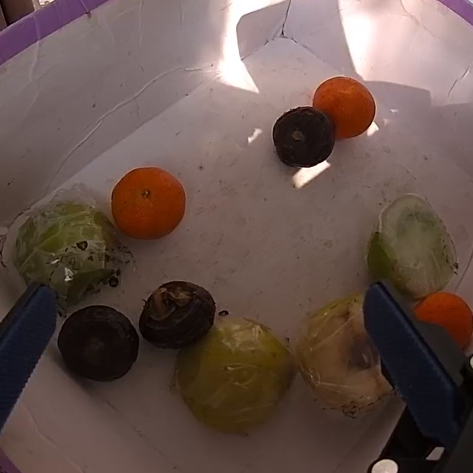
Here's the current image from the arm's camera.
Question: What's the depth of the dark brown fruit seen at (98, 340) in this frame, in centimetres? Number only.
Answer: 16.2

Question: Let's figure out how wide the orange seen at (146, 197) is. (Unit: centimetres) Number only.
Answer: 4.0

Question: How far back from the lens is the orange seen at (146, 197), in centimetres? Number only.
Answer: 19.6

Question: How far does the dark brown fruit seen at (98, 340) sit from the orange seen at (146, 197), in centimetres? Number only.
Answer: 7.8

